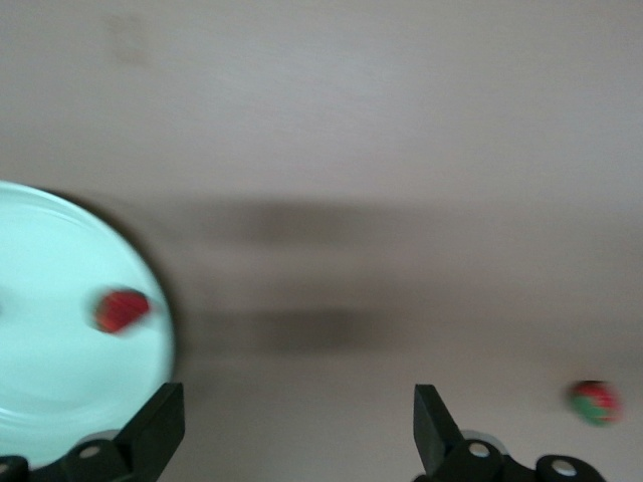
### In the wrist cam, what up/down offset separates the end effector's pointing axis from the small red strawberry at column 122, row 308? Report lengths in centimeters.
up 1.3cm

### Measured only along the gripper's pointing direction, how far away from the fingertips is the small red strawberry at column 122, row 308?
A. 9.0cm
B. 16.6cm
A. 9.0cm

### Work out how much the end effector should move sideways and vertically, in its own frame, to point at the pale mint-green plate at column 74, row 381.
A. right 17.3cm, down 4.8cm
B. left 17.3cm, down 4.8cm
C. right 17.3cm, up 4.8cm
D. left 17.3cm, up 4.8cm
B. left 17.3cm, down 4.8cm

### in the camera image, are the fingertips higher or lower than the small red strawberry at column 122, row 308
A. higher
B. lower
B. lower

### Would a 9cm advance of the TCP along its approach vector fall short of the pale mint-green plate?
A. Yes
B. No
A. Yes

